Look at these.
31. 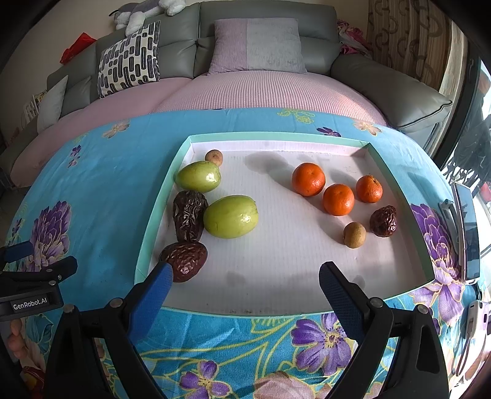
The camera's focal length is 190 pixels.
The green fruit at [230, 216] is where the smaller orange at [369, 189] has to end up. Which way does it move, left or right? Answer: left
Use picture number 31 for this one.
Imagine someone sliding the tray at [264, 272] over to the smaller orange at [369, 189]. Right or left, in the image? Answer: right
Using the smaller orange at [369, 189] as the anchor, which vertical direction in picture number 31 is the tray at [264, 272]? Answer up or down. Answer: down
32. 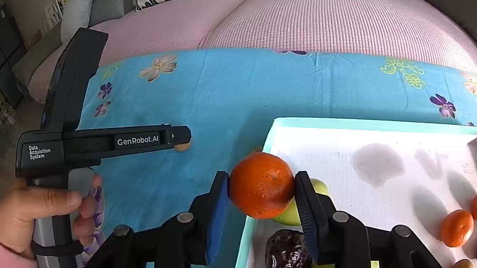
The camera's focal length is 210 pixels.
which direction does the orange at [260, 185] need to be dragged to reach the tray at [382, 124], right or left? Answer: right
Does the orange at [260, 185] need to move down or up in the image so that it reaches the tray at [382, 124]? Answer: up
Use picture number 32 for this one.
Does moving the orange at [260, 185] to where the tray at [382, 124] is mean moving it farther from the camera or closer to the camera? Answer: farther
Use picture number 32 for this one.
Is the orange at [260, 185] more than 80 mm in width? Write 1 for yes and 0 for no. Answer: 0
